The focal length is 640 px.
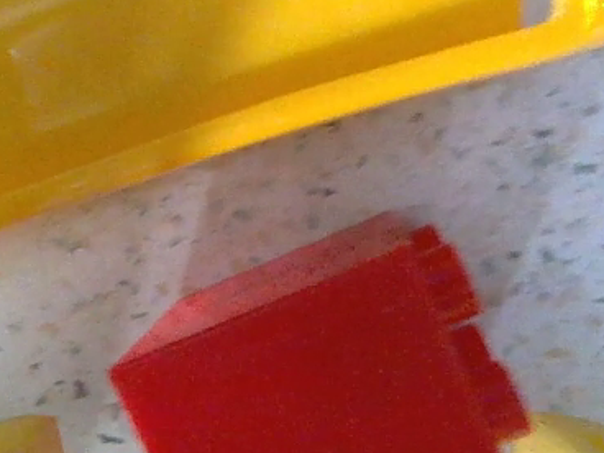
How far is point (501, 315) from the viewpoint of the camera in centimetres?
10.2

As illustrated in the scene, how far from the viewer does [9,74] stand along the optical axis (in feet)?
0.19

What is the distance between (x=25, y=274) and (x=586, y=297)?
3.57 inches

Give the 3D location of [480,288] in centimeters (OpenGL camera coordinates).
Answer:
(2.8, -1.0, -10.2)

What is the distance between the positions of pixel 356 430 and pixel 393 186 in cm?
4.1

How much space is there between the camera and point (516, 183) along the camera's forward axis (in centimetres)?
9.9

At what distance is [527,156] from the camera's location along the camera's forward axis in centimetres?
9.8

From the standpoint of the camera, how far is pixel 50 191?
0.228 feet

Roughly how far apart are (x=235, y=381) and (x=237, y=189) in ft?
0.12

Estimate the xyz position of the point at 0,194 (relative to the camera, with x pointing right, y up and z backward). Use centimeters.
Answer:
(-3.3, 0.3, -6.9)

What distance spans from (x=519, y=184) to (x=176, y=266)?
5.5 cm

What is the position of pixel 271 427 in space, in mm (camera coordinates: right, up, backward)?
(-4, -23, -74)

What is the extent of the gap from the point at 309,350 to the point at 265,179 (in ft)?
0.12

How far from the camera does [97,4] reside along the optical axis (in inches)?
2.19

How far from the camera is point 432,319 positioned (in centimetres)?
7.1

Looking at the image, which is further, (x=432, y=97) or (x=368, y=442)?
(x=432, y=97)

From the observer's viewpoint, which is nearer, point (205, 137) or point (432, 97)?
point (205, 137)

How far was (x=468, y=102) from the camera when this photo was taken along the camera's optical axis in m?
0.10

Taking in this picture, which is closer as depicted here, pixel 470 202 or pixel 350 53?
pixel 350 53

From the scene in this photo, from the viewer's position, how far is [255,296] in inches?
3.11
